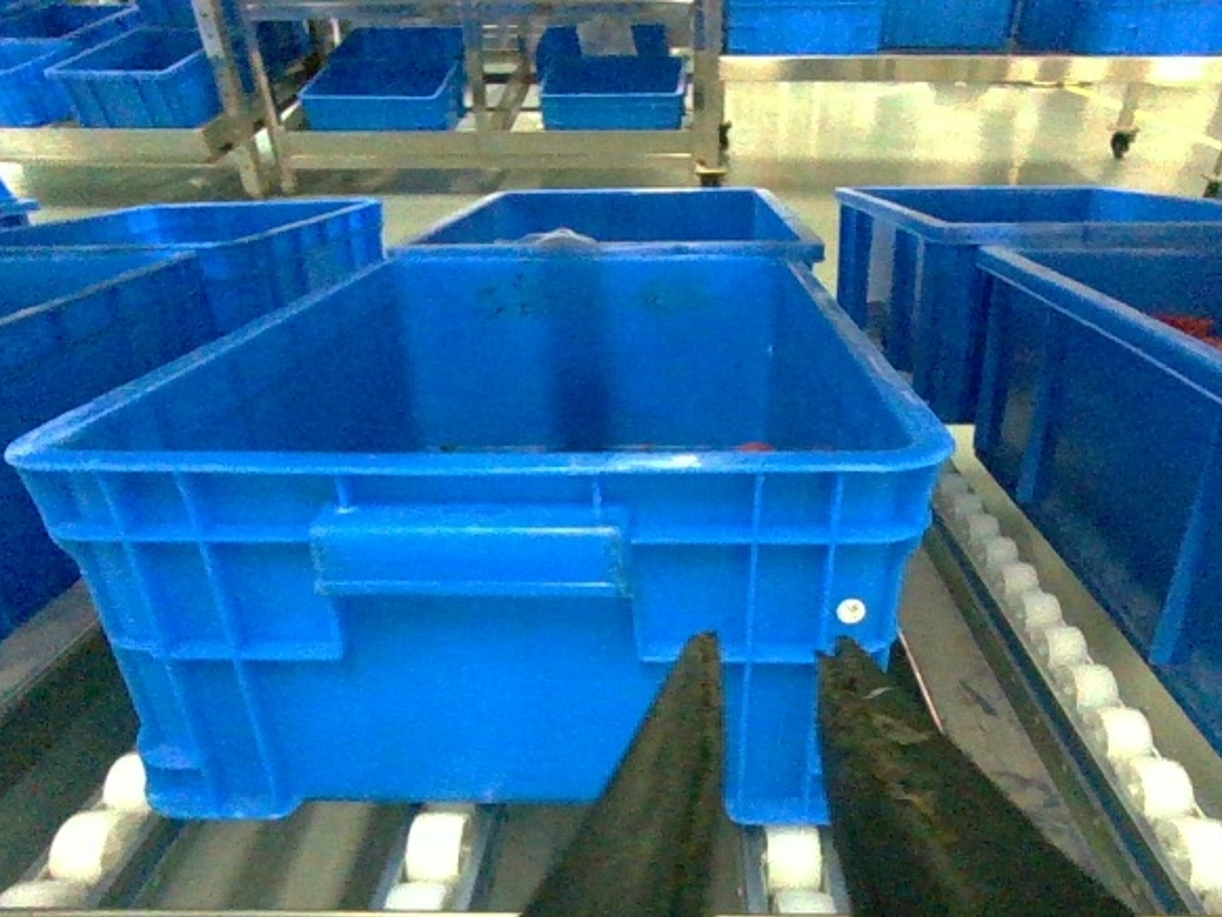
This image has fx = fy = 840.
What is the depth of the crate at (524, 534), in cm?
28.2
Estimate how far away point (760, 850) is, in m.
0.343
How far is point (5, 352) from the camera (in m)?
0.449
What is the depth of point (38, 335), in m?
0.477
